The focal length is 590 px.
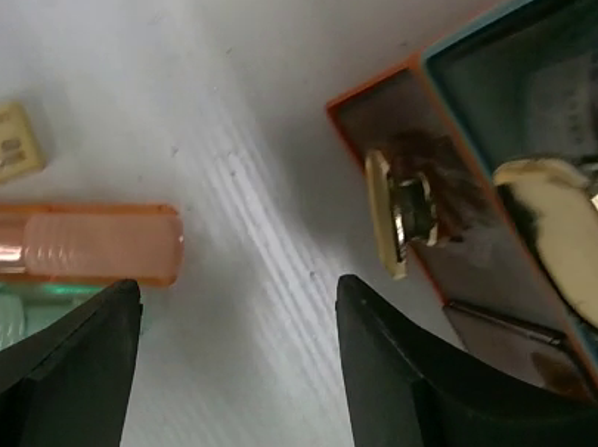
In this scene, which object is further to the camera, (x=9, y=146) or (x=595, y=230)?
(x=9, y=146)

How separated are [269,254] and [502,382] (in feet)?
0.42

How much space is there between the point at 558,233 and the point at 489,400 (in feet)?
0.13

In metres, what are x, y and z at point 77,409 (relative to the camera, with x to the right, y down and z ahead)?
(-0.037, 0.031, 0.096)

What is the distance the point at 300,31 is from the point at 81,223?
9.9 centimetres

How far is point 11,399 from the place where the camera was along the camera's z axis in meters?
0.07

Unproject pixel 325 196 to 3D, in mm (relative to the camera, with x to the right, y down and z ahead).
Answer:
(9, -9, 208)

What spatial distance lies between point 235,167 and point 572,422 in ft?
0.54

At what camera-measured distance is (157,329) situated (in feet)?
0.64

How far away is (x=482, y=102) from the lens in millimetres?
121

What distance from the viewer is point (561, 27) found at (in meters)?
0.09

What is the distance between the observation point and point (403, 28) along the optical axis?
0.21m

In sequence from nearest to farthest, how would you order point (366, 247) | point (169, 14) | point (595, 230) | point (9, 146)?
point (595, 230) < point (9, 146) < point (169, 14) < point (366, 247)

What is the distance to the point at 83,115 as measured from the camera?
0.19 m

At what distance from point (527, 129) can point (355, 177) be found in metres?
0.10

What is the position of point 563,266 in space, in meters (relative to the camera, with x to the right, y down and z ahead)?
(0.046, 0.007, 0.105)

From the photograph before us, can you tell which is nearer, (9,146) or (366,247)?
(9,146)

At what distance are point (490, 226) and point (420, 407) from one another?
0.09 m

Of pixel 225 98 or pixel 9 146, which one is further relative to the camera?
pixel 225 98

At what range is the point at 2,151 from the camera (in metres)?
0.17

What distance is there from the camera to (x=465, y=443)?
0.06 m

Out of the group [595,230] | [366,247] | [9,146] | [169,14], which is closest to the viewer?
[595,230]

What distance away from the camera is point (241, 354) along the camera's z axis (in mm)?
202
